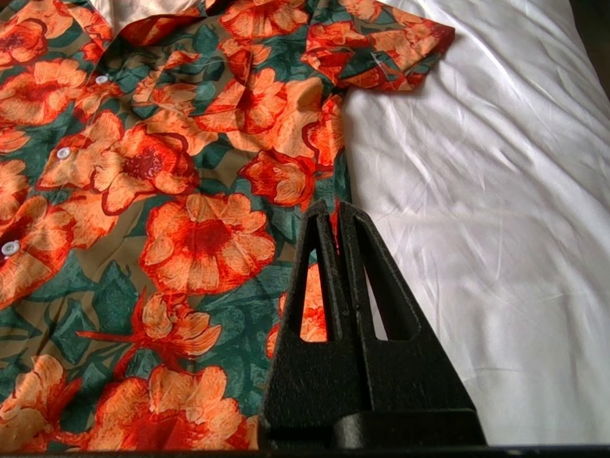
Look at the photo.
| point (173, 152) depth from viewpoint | 36.7 centimeters. |
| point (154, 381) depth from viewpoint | 26.9 centimeters. |
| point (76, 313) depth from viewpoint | 29.4 centimeters. |
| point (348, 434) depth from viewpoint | 6.4 centimeters. |
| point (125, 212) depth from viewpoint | 34.3 centimeters. |
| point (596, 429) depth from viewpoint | 24.8 centimeters. |
